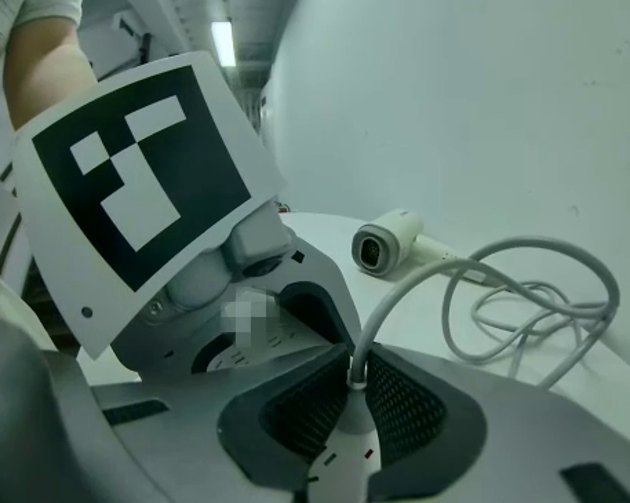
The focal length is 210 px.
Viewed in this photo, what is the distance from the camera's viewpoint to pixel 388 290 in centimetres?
24.5

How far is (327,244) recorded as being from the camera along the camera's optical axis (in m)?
0.380

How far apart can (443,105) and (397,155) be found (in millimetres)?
151

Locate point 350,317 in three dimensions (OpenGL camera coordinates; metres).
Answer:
(0.026, -0.051, -0.154)

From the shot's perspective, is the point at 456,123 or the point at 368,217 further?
the point at 368,217

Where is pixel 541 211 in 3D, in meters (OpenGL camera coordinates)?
(0.261, 0.043, -0.152)

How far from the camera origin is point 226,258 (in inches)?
3.92

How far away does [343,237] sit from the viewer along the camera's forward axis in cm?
40.2

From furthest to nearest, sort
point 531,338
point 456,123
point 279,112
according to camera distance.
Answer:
1. point 279,112
2. point 456,123
3. point 531,338

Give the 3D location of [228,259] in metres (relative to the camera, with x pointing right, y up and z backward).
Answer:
(-0.041, -0.004, -0.099)

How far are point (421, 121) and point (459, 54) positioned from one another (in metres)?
0.136

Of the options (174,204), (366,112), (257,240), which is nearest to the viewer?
(174,204)

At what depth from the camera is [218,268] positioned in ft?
0.326

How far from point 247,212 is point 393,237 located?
0.643ft

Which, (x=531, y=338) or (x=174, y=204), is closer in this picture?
(x=174, y=204)

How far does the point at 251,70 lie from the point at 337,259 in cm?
348.5

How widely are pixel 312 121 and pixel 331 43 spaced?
0.364m

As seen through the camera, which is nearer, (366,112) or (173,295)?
(173,295)

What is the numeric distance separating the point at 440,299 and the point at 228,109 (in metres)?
0.258

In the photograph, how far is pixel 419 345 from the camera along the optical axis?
0.169m

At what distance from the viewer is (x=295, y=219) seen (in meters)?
0.529

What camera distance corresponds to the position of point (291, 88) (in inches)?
46.28

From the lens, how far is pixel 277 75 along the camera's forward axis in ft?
5.382
